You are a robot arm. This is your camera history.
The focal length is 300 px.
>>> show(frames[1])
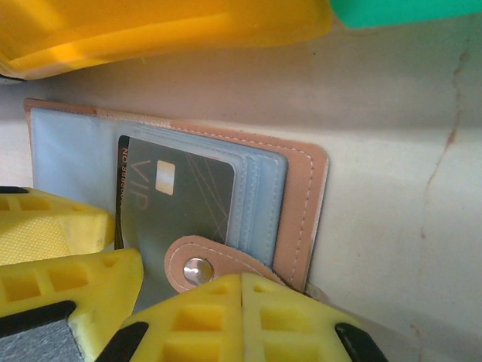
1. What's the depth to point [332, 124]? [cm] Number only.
8.0
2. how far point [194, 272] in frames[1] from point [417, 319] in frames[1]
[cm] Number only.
6.4
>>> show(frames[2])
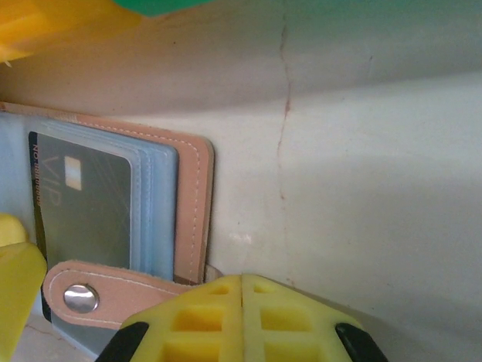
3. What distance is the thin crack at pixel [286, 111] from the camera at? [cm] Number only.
7.4
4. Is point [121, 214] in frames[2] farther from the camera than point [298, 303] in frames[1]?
Yes.
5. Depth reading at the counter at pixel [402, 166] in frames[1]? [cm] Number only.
7.2
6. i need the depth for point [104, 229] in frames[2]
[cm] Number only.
10.0
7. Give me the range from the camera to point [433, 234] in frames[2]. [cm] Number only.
6.5
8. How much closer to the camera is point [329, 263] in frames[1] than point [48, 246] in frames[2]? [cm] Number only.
3.4
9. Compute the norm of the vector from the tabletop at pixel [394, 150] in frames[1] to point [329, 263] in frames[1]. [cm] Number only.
3.5
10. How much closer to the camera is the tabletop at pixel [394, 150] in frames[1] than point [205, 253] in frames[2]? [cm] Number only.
2.4
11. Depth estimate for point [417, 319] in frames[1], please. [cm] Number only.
7.5
